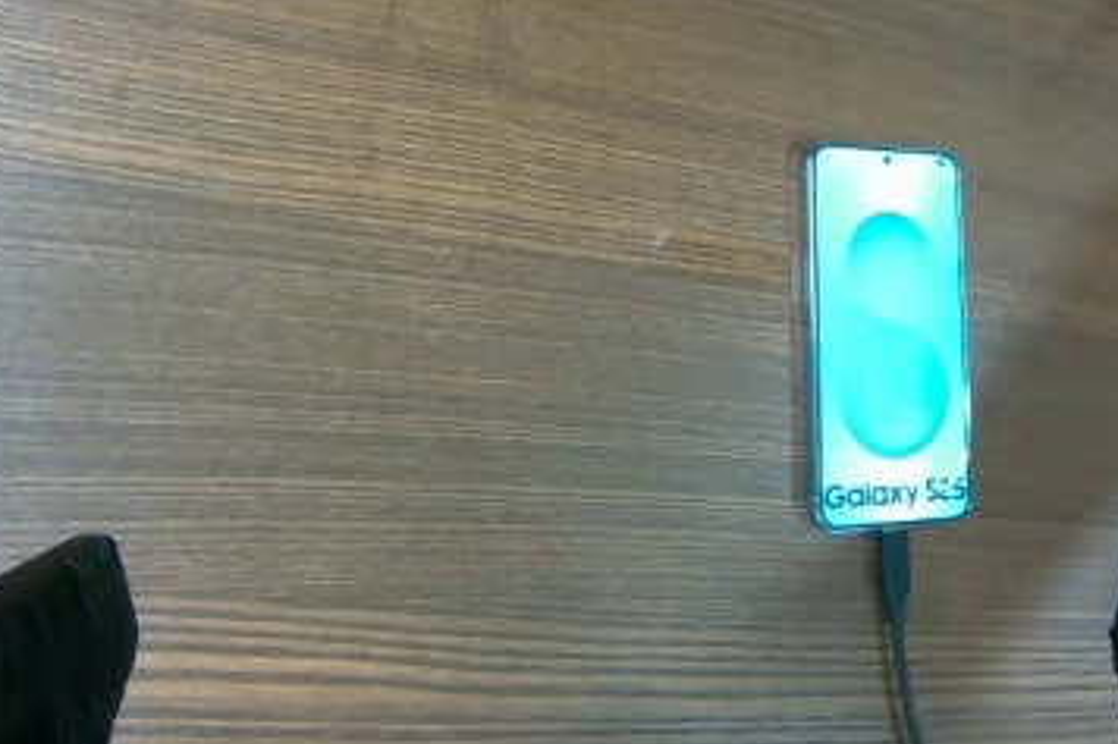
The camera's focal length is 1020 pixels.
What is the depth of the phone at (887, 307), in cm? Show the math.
Actual size ≈ 14.4 cm
Edge pixels: (884, 150), (893, 527)
Size in pixels = √((893 − 884)² + (527 − 150)²) = 377 px
Depth = focal length × actual size / size in pixels = 1020 × 14.4 / 377 = 39.0 cm
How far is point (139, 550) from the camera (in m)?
0.294
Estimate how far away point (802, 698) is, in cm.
36.9
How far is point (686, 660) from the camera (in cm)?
35.4
